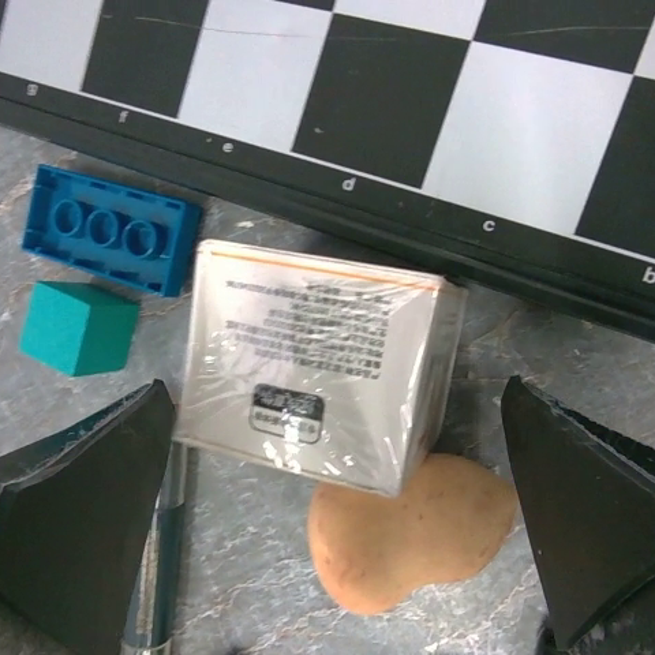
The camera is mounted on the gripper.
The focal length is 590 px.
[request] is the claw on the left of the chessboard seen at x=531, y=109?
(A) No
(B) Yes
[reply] B
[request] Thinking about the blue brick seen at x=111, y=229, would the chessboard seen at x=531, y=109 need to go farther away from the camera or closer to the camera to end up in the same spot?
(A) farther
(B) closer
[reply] A
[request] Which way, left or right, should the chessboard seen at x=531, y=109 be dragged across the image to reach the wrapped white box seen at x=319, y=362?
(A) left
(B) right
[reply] A
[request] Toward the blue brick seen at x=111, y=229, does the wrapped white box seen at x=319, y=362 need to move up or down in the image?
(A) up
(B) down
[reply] A
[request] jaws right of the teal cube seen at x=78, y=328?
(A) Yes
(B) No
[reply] A
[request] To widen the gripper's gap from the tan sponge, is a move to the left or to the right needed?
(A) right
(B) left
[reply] B
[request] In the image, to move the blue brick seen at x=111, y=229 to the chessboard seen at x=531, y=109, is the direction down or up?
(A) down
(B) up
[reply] B
